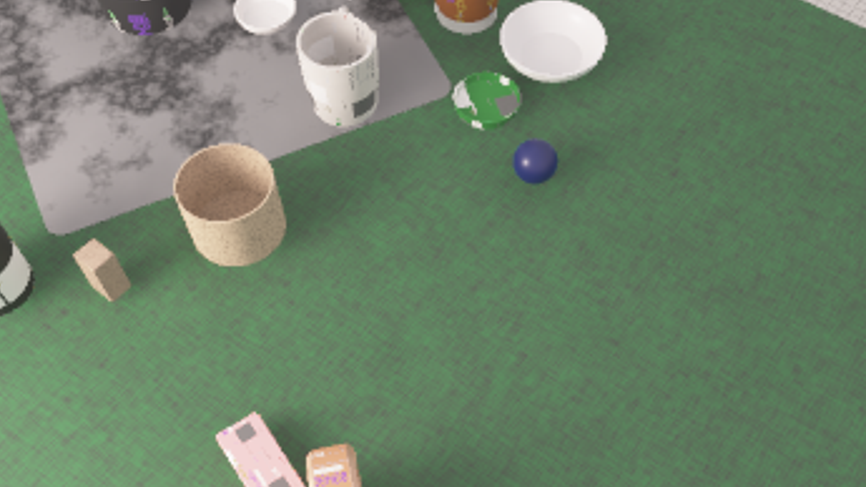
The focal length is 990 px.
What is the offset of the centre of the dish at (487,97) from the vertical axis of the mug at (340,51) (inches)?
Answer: 5.6 inches
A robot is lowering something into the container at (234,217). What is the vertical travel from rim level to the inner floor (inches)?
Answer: 2.6 inches
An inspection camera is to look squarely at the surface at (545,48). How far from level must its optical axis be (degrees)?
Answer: 90 deg
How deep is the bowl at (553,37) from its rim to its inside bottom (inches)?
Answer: 1.0 inches
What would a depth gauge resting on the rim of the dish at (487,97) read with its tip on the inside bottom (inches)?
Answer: 0.3 inches
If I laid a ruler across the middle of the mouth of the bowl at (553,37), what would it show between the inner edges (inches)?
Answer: 4.0 inches
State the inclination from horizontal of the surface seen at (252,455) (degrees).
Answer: 0 deg
